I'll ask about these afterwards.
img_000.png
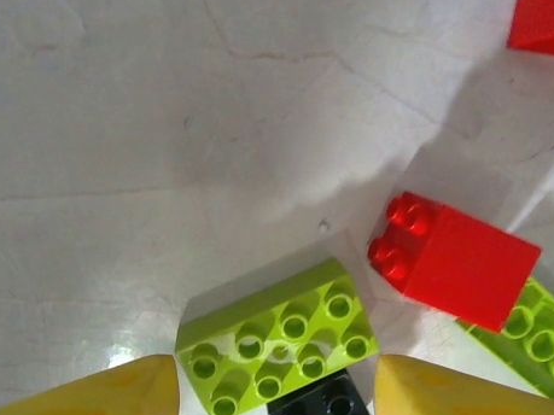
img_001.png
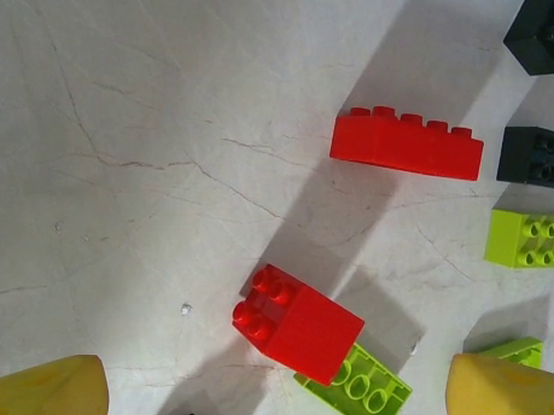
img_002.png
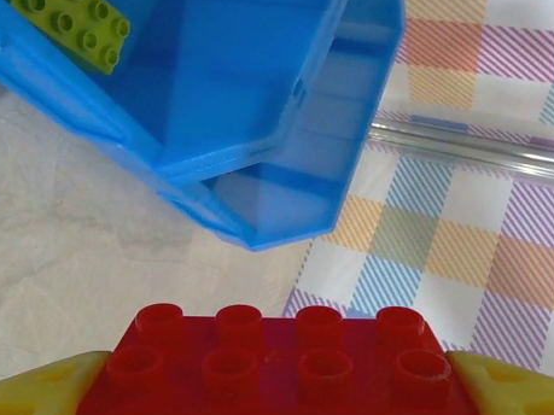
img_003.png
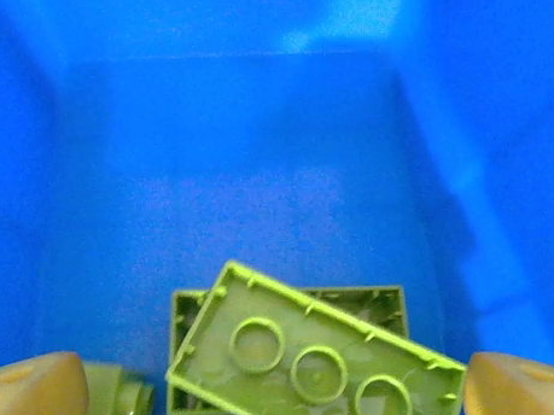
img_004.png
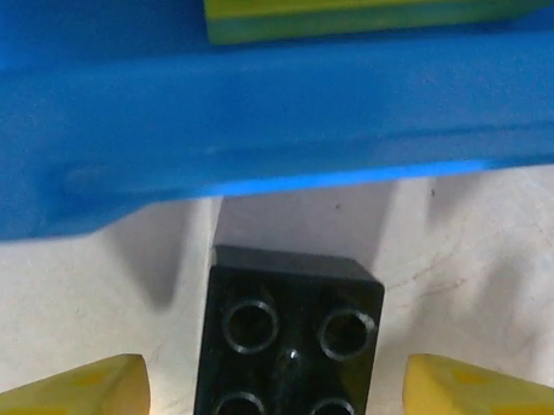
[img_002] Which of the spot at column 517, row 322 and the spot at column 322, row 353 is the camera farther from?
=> That's the spot at column 517, row 322.
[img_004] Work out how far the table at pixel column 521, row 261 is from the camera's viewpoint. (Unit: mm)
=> The depth is 108 millimetres.
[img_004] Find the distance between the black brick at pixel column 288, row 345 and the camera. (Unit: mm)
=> Roughly 82 millimetres from the viewpoint.
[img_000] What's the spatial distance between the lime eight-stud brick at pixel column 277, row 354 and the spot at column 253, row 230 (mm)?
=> I'd say 43 millimetres.
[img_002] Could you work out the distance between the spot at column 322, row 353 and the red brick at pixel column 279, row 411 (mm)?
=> ~12 millimetres
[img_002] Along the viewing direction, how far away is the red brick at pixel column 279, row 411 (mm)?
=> I'd say 71 millimetres.
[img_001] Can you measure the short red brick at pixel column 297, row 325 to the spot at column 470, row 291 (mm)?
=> Around 141 millimetres.
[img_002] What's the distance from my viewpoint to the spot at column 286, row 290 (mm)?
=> About 672 millimetres.
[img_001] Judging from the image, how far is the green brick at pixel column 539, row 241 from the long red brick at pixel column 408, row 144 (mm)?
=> Straight line: 127 millimetres.
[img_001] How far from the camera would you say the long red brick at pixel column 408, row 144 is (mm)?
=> It's roughly 199 millimetres from the lens.
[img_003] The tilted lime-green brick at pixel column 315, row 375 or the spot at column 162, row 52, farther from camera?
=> That's the spot at column 162, row 52.
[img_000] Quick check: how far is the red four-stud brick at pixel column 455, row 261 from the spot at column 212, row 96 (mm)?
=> Looks like 96 millimetres.
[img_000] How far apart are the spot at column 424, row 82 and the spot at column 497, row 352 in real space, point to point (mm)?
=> 105 millimetres
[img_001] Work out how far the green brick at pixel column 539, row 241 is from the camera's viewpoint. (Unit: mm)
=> 271 millimetres.
